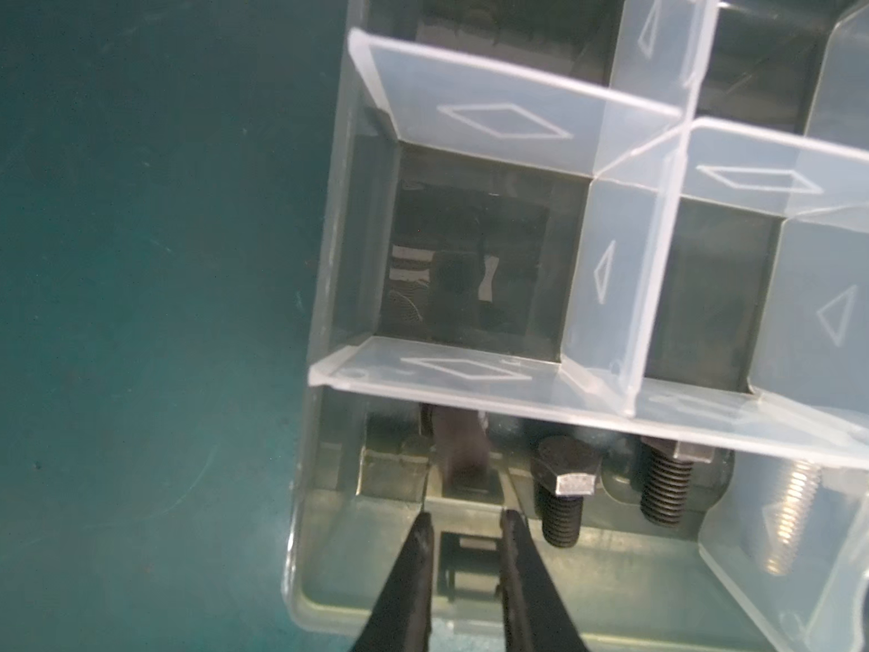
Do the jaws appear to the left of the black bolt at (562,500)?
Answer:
Yes.
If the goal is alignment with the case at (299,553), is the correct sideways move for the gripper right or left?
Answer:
left
